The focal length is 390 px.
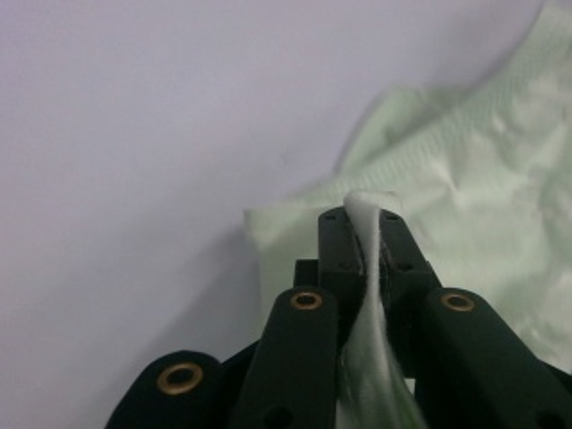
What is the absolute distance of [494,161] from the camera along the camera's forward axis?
0.594ft

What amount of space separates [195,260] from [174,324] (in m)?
0.026

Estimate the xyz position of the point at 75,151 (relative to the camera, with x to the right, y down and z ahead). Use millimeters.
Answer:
(-93, -28, 182)

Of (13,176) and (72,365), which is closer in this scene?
(72,365)

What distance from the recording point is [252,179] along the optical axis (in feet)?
0.573

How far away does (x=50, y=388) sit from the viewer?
0.464 ft

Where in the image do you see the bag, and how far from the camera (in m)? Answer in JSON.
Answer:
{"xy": [526, 179], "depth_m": 0.179}

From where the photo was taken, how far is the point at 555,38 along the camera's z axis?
0.207m

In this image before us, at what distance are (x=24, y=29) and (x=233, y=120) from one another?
12.2 cm

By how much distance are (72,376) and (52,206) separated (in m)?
0.070

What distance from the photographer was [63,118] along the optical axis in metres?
0.189

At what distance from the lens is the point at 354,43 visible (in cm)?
21.3

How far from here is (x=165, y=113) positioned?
0.625 ft

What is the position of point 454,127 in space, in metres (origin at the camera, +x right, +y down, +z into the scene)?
(0.084, -0.043, 0.185)

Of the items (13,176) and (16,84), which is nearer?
(13,176)

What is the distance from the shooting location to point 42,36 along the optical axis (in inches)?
8.27

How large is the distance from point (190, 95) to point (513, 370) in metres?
0.182
